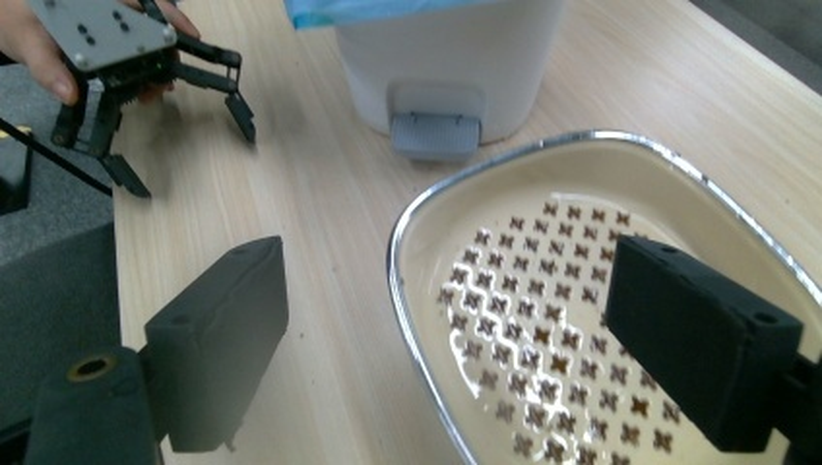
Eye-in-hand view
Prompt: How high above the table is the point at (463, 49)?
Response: 10.0 cm

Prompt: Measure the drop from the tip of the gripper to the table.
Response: 17.3 cm

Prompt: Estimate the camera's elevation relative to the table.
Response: 27.3 cm

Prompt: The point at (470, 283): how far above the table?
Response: 10.3 cm

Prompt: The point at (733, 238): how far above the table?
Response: 12.1 cm

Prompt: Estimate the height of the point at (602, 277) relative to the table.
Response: 10.3 cm

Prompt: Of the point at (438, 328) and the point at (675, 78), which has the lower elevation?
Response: the point at (675, 78)

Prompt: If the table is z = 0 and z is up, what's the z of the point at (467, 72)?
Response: 8.1 cm

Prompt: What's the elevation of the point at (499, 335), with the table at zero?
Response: 10.3 cm

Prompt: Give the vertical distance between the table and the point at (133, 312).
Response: 0.0 cm

